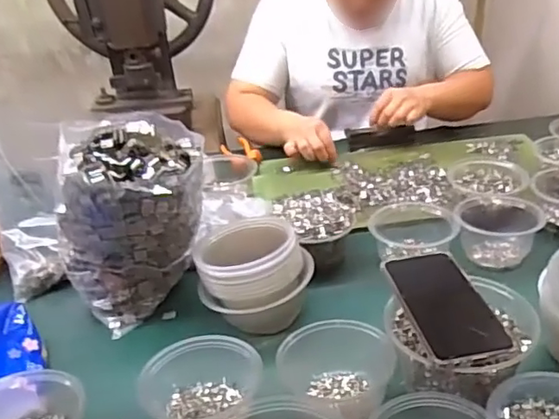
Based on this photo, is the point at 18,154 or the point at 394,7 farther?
the point at 394,7

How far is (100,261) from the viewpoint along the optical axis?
686 millimetres

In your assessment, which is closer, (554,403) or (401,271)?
(554,403)

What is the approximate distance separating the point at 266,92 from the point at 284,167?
8.60 inches

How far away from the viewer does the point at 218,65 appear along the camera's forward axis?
1686mm

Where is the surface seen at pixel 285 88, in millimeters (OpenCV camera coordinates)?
(17, -235, 1201)

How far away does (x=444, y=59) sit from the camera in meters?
1.173

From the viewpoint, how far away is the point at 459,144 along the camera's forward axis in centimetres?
105.5

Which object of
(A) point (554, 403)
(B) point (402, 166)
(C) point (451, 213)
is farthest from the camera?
(B) point (402, 166)

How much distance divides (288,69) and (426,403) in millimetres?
852

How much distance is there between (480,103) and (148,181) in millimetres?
769

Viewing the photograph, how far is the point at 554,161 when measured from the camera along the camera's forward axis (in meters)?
0.881

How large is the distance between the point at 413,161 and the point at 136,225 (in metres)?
0.546

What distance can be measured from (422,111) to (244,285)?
1.865ft

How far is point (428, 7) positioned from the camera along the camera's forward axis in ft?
3.778

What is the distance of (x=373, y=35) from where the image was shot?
1165mm

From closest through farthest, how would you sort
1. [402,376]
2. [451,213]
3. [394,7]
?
[402,376], [451,213], [394,7]

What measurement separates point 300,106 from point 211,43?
0.549 meters

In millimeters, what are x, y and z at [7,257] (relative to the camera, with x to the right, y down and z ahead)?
(-356, 67, 795)

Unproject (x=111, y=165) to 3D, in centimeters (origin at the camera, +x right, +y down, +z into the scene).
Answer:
(-17.2, -4.3, 63.4)

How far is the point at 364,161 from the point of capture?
41.32 inches

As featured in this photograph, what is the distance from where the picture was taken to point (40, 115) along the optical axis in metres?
1.895

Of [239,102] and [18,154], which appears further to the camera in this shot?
[239,102]
